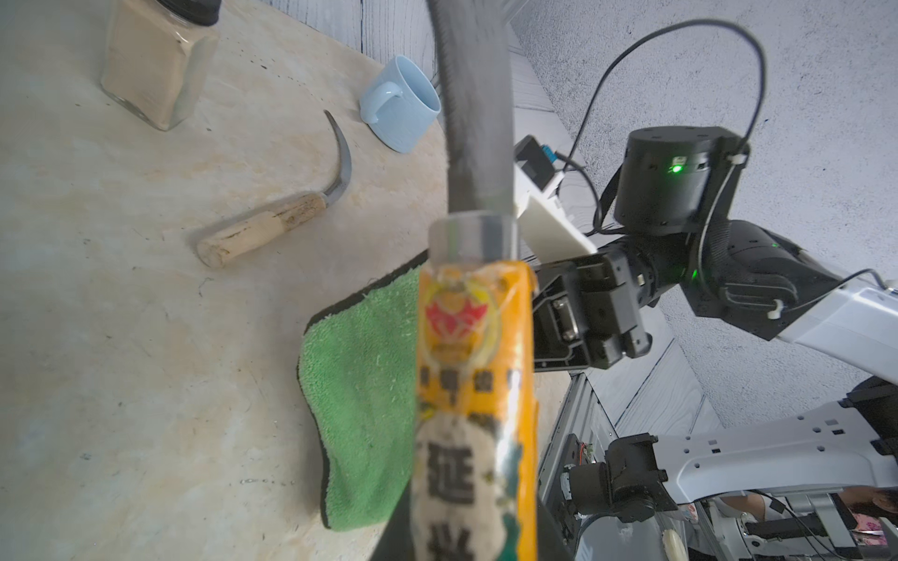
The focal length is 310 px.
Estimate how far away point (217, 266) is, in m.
0.235
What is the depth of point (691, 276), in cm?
24.3
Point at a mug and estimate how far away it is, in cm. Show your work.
Pixel: (400, 106)
Endpoints: (376, 135), (424, 74)
Apparent size = √((424 - 376)² + (135 - 74)²) = 78 px
Physical size ≈ 11.9 cm
Distance from the camera = focal length · physical size / apparent size = 310 · 11.9 / 78 = 47.3 cm
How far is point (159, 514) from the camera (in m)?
0.170
